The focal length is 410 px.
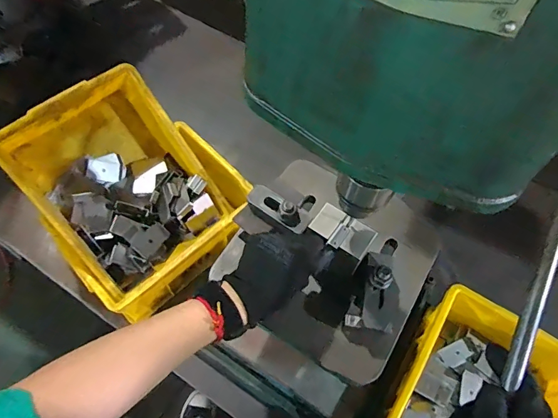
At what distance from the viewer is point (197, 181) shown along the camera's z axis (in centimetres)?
75.5

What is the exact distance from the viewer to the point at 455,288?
27.84 inches

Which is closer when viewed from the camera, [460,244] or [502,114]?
[502,114]

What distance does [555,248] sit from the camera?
28.5 centimetres

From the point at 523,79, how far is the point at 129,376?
36.8cm

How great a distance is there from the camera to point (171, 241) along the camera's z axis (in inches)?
30.55

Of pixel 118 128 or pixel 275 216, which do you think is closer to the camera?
pixel 275 216

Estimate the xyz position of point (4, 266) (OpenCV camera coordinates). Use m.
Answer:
(-1.087, 0.227, 1.610)

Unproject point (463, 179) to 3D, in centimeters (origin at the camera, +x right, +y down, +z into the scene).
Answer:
(9.0, -1.4, 19.8)

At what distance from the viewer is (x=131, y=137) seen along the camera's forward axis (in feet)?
2.73

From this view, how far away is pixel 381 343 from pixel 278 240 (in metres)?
0.19

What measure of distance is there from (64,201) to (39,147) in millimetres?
104

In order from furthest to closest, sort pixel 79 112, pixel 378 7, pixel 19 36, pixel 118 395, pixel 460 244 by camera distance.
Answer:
pixel 19 36
pixel 460 244
pixel 79 112
pixel 118 395
pixel 378 7

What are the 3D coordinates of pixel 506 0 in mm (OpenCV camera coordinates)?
(72, -66, 128)

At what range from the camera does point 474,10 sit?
0.441 feet

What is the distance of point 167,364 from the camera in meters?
0.39

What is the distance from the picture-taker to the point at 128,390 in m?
0.37

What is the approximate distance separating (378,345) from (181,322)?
0.822ft

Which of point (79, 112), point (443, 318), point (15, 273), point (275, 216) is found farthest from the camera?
point (15, 273)

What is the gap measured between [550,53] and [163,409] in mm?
1314

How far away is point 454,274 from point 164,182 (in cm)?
62.4

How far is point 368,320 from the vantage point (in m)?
0.47

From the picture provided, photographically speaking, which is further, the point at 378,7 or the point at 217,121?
the point at 217,121
